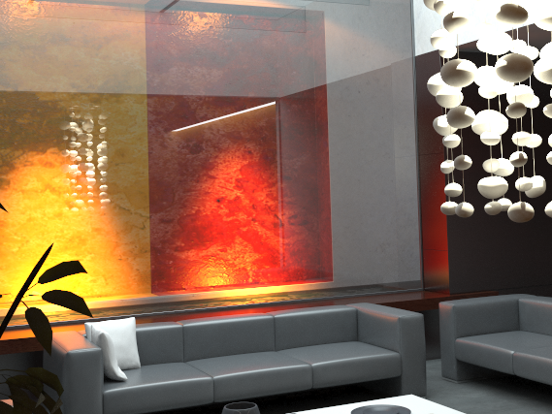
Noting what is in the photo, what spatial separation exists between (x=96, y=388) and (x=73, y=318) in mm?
1802

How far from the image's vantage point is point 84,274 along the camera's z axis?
7.46 meters

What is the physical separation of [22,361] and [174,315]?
1367mm

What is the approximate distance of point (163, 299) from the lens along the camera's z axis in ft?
25.4

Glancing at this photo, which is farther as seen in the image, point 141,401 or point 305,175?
point 305,175

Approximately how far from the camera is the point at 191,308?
784 cm

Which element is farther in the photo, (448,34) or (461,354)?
(461,354)

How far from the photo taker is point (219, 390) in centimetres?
606

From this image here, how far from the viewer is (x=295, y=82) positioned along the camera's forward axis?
825 centimetres

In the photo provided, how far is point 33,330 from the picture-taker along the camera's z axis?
3.16ft

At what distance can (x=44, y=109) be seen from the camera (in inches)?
288

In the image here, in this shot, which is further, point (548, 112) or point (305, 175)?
point (305, 175)

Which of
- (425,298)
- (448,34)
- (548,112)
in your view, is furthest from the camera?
(425,298)

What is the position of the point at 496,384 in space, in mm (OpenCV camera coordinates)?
(1821, 1464, 7135)

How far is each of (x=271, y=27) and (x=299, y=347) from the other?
307cm

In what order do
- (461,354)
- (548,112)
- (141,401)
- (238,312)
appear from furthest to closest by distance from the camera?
(238,312), (461,354), (141,401), (548,112)

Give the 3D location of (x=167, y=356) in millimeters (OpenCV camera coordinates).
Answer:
(-814, 1119, 6619)

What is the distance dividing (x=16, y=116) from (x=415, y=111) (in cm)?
391

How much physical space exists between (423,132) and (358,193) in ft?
3.09

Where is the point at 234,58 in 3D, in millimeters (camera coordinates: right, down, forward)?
(-390, -1387, 7996)

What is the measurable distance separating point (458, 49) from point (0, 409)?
7.84 meters

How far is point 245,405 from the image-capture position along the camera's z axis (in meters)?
4.93

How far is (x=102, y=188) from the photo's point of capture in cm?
752
